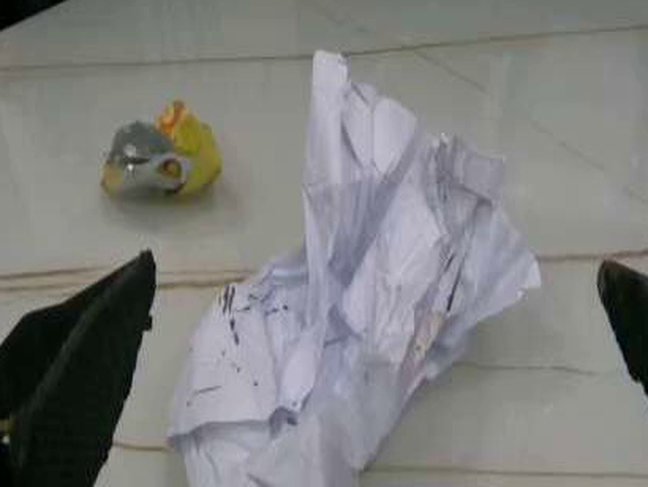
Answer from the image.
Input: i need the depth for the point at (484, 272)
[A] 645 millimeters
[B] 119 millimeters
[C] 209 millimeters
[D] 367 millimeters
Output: [C]
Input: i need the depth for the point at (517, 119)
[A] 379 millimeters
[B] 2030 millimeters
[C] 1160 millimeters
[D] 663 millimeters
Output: [A]
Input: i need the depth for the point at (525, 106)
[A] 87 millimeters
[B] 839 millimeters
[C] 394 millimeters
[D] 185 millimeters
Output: [C]
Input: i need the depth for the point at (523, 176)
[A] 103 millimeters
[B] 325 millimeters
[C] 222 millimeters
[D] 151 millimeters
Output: [B]
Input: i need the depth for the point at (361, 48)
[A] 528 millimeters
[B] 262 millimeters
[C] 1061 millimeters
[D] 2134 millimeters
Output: [A]
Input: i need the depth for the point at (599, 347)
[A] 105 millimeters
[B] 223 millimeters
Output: [B]
